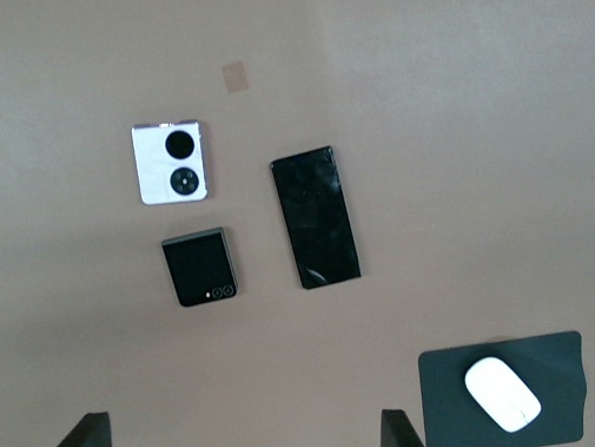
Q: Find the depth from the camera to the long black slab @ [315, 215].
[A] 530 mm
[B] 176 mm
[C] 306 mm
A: A
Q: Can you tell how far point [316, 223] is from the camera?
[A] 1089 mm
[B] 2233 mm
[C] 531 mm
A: C
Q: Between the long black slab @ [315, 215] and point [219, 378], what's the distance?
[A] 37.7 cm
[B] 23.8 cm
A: B
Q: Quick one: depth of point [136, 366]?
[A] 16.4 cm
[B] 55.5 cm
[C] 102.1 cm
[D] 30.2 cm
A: B
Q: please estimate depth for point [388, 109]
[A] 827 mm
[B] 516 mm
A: B
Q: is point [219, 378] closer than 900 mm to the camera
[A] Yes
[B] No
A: A
